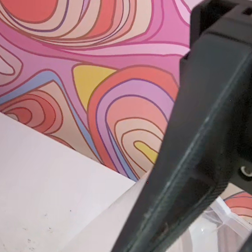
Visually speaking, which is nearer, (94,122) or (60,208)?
(60,208)

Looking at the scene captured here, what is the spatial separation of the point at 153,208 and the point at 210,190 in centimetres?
4.9

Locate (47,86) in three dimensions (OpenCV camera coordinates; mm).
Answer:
(-175, -79, 704)

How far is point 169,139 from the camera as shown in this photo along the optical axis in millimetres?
92

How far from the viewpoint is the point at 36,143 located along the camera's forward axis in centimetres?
64.3

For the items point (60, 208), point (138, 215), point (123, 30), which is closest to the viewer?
point (138, 215)

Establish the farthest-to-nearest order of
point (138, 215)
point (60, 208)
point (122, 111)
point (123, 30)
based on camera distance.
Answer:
point (122, 111), point (123, 30), point (60, 208), point (138, 215)

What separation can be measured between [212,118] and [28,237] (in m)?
0.437

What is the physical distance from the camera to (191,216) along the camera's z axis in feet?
0.379

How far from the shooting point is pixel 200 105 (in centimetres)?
9.4

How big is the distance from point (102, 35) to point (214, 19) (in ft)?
1.720

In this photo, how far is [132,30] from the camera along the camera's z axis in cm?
61.1

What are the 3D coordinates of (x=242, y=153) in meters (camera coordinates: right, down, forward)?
(0.050, 0.011, 0.125)

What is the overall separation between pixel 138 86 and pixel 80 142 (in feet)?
0.659

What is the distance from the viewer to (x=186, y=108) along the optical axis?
95 mm

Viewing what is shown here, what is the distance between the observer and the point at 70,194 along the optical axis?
1.844 feet

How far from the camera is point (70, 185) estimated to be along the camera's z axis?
0.584 m

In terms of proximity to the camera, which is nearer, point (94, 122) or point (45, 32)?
point (45, 32)

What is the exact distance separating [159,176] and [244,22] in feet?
0.201

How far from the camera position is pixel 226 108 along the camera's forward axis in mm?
97

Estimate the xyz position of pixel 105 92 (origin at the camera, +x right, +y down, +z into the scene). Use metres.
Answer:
(-0.044, -0.063, 0.675)

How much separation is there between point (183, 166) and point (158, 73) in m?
0.555
